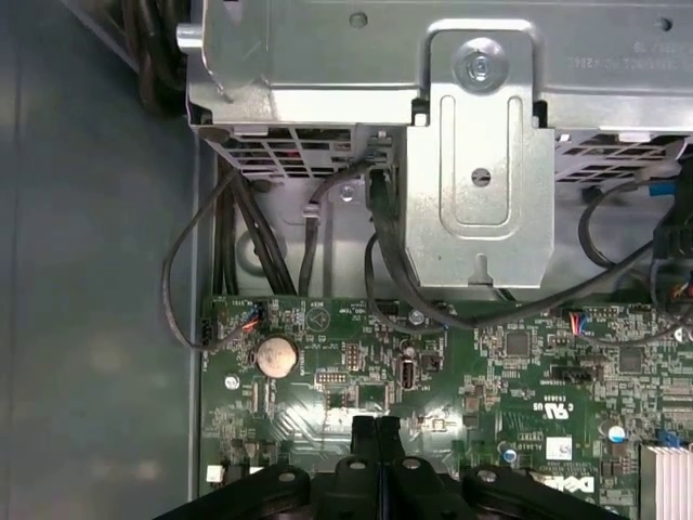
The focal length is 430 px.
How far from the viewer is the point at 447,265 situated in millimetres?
139

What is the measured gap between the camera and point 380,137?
6.02 inches

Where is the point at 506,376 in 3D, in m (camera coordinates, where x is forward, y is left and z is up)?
(0.219, -0.083, -0.057)

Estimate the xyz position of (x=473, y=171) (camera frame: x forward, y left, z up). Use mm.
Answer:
(139, -42, 30)

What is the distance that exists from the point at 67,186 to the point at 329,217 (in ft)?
0.45

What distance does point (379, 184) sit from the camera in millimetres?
159

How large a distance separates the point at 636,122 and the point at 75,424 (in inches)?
7.76

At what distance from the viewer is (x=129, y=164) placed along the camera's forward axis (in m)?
0.15

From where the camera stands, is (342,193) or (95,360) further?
(342,193)

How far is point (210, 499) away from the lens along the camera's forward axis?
93 mm

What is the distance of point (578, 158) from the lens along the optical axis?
0.18 metres

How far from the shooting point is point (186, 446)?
211 mm

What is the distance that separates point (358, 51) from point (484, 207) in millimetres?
66

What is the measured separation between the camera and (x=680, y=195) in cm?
16.8

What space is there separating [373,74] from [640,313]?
184 millimetres

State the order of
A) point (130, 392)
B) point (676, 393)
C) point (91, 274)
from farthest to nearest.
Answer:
point (676, 393)
point (130, 392)
point (91, 274)

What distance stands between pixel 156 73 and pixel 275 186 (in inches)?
3.90

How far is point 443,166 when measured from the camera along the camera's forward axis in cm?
13.9

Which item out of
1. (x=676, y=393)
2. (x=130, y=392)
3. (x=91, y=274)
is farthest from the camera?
(x=676, y=393)

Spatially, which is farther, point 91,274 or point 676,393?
point 676,393

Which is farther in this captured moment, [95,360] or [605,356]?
[605,356]

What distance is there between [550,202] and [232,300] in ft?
0.51

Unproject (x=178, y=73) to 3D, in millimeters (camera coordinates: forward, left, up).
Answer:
(146, 57, 66)
